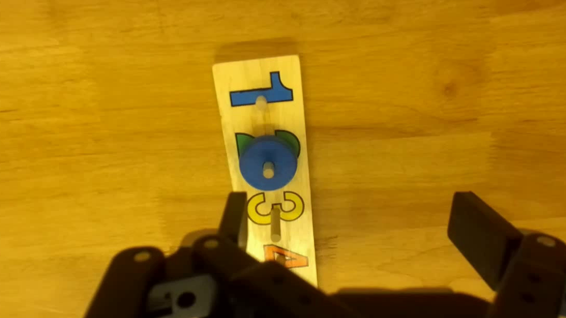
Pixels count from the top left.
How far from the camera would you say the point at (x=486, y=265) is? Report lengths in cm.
Depth: 13.5cm.
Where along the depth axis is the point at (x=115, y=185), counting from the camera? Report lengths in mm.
It's 265mm away.
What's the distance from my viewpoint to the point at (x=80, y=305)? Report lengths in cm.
Estimated at 30.6cm.
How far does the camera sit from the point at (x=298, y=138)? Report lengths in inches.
About 9.7in.
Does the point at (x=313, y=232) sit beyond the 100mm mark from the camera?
yes
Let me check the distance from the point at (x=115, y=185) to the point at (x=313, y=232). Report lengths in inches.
approx 5.7in
